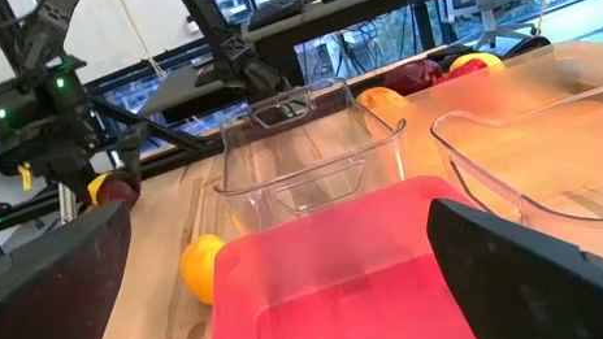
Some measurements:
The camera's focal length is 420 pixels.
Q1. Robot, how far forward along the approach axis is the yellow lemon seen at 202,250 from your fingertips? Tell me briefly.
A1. About 0.228 m along the axis.

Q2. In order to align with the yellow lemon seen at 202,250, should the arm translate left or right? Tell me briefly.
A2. Left for the yellow lemon seen at 202,250.

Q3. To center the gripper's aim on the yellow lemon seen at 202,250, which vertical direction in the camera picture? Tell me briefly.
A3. Should be down.

